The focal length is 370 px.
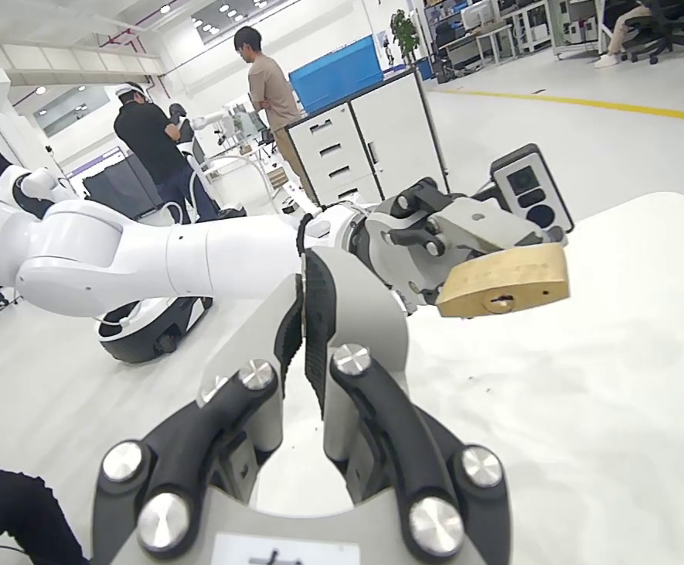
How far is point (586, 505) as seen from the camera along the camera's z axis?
271mm

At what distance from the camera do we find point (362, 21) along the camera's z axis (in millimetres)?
5825

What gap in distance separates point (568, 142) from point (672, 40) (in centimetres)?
204.7

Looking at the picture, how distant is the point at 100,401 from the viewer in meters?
2.075

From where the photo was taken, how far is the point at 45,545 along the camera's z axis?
871 millimetres

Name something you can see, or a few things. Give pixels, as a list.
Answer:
- keyhole [501,301]

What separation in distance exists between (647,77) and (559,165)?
1568mm

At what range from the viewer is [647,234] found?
0.468 metres

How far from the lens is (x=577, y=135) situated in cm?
264.5

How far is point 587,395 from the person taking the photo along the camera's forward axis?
33.8 cm

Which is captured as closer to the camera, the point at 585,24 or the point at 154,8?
the point at 585,24

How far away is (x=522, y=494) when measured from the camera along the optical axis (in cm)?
29.2

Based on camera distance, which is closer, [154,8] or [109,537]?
[109,537]

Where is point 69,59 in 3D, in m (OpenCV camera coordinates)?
(-4.037, -3.385, 4.717)

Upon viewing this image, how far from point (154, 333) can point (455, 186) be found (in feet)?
7.579

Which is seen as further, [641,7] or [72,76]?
[72,76]

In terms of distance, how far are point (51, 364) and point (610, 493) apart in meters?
3.714

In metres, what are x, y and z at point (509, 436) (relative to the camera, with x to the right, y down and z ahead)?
(0.143, 0.130, 0.335)
